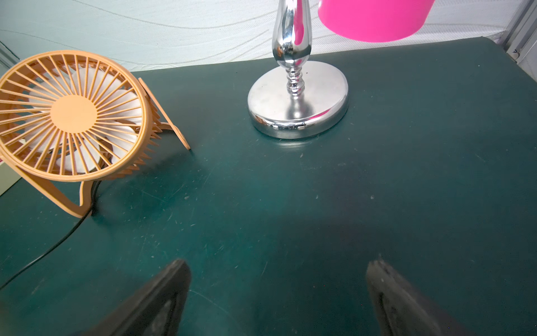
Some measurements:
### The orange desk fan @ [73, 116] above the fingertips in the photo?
Yes.

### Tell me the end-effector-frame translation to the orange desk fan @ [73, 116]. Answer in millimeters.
Shift 211 millimeters left, 42 millimeters up and 132 millimeters forward.

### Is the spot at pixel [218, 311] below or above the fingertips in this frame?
The spot at pixel [218, 311] appears below the fingertips in the frame.

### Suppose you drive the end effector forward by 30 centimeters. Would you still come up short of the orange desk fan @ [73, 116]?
no

